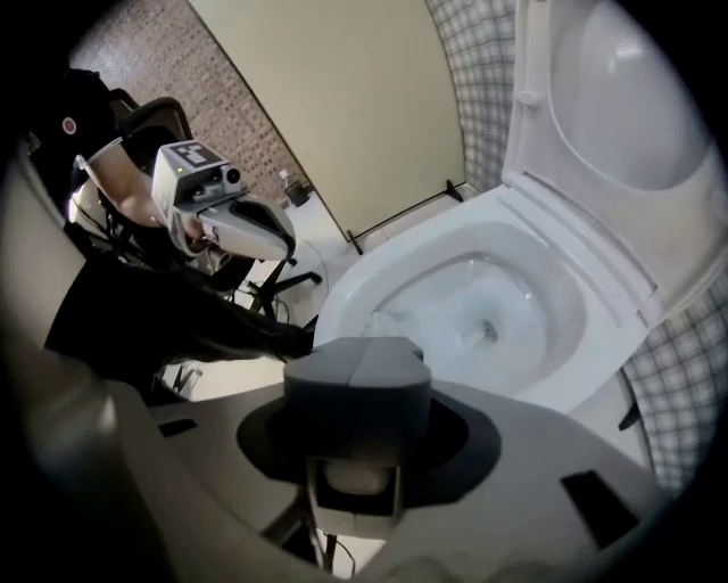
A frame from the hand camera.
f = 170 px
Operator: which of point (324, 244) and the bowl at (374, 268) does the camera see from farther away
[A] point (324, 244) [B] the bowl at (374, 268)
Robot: A
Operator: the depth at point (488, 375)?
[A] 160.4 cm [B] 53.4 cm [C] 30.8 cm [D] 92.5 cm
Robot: C
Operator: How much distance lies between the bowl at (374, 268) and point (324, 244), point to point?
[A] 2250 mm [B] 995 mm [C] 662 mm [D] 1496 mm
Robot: B
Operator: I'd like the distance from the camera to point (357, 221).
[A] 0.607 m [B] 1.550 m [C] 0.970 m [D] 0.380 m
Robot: C
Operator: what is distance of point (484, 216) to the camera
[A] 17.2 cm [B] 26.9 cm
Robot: B
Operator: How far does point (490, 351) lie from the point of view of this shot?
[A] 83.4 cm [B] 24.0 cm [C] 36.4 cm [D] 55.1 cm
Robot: C
